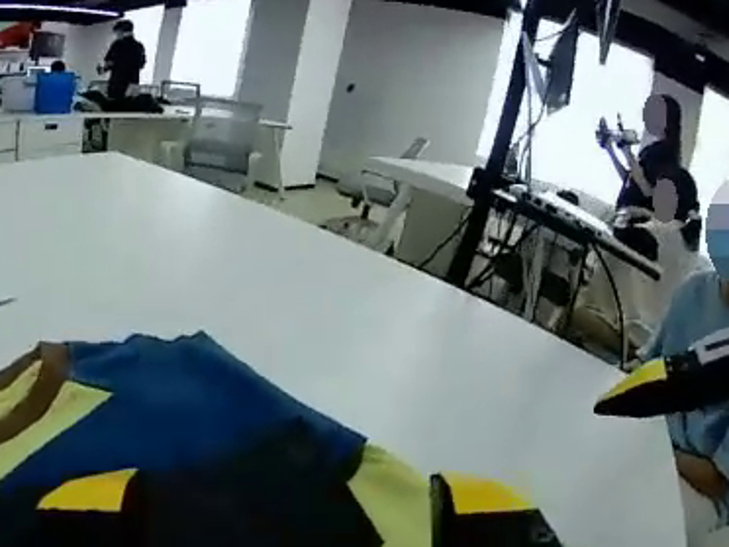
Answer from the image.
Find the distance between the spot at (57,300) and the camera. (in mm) That's 274 mm.
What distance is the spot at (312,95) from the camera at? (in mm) The camera is 4060 mm from the spot at (312,95).
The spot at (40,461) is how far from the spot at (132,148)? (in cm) My estimate is 297.6 cm.
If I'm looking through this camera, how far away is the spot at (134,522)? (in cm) 7.7 cm or so.
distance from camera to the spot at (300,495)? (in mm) Maybe 185 mm.
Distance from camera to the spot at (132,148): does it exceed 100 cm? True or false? true
